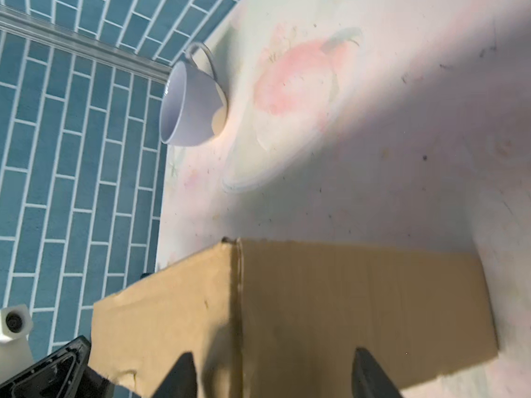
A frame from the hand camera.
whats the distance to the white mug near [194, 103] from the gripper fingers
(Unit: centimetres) The gap is 40.1 cm.
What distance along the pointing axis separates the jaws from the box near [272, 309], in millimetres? Roughly 7 mm ahead of the tips.
